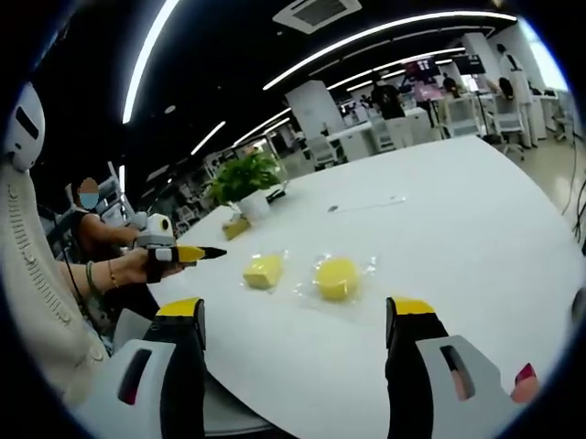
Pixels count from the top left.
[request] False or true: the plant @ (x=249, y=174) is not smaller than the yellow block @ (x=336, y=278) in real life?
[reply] True.
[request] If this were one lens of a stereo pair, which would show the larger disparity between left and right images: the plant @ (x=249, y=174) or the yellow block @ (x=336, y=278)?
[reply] The yellow block.
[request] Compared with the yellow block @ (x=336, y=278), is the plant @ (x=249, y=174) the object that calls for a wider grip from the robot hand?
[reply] Yes.
